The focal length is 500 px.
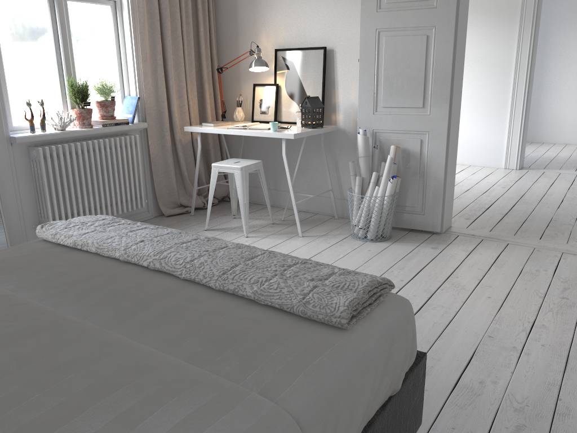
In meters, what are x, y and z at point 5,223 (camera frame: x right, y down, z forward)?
(-1.86, 0.06, 3.30)

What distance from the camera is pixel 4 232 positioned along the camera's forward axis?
3212 millimetres

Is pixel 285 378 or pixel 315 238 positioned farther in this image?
pixel 315 238

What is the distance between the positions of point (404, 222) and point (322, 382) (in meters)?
2.88

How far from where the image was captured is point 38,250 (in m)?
1.94

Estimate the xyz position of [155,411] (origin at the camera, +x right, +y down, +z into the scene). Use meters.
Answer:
(-0.25, 0.38, 0.95)

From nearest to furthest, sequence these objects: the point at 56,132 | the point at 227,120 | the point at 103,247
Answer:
the point at 103,247
the point at 56,132
the point at 227,120

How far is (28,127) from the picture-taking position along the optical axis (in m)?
3.45

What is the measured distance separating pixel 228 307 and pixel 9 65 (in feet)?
9.28

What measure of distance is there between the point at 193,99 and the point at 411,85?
6.24ft

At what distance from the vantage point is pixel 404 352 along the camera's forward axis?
1.41 meters

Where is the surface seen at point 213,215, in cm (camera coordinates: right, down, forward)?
(-66, 1, 439)

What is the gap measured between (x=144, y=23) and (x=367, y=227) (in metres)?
2.33

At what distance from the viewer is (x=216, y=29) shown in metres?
4.57

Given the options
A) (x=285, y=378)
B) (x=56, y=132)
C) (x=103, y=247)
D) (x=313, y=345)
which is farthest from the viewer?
(x=56, y=132)

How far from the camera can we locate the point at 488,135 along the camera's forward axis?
20.8 feet

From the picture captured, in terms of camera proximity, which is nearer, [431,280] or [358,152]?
[431,280]

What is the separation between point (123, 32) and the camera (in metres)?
3.95

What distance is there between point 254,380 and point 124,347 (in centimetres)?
31

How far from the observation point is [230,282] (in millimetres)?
1497

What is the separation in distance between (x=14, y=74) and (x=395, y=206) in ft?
9.10

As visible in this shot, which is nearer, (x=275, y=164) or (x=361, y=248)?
(x=361, y=248)

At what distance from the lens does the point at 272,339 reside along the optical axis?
1264mm
